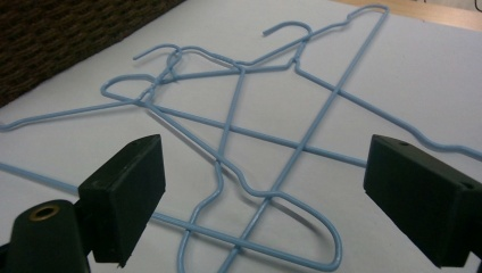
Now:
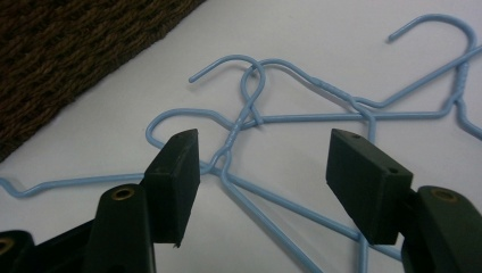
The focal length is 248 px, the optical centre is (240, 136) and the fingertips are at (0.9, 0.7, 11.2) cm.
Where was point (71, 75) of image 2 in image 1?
[50, 56]
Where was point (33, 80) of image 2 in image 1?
[24, 54]
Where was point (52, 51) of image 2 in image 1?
[40, 37]
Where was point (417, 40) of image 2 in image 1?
[280, 34]
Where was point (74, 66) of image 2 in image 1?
[54, 50]
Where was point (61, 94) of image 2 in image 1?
[42, 69]
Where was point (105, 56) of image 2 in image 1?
[76, 47]
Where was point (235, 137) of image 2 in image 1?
[157, 83]
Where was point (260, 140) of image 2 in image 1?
[176, 88]
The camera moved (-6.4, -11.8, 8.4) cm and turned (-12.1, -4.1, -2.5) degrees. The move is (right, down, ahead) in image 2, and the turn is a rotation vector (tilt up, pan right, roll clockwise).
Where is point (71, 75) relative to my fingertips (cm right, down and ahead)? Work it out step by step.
Same point in image 1: (50, 56)
Lens distortion: small
With the camera's turn undone = (50, 56) rotated by (12.1, 4.1, 2.5) degrees = (65, -9)
Shift in y = -9 − 75 = -84 px
Pixels from centre = -9 − 136 = -145 px
Depth = (focal length × move down − pixels from centre × move ahead) / shift = (248 × (-11.8) − (-145) × 8.4) / (-84) = (-2926.4 − (-1218)) / (-84) = -1708.4 / (-84) = 20.3 cm
Right of the camera ≈ -14.0 cm
Down from the camera ≈ -5.0 cm
From the fingertips = (right, down, depth) − fingertips = (-14.0, -5.0, 20.3) − (0.9, 0.7, 11.2) = (-14.9, -5.7, 9.1) cm
If I closed now, would that point be between the fingertips? no
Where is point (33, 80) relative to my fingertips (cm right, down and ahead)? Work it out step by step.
Same point in image 1: (24, 54)
Lens distortion: small
With the camera's turn undone = (24, 54) rotated by (12.1, 4.1, 2.5) degrees = (39, -12)
Shift in y = -12 − 80 = -92 px
Pixels from centre = -12 − 136 = -148 px
Depth = (focal length × move down − pixels from centre × move ahead) / shift = (248 × (-11.8) − (-148) × 8.4) / (-92) = (-2926.4 − (-1243.2)) / (-92) = -1683.2 / (-92) = 18.3 cm
Right of the camera = (x − centre x) × depth / focal length = (33 − 240) × 18.3 / 248 = -15.3 cm
Down from the camera = (y − centre y) × depth / focal length = (80 − 136) × 18.3 / 248 = -4.1 cm
From the fingertips = (right, down, depth) − fingertips = (-15.3, -4.1, 18.3) − (0.9, 0.7, 11.2) = (-16.2, -4.8, 7.1) cm
If I closed now, would that point be between the fingertips? no
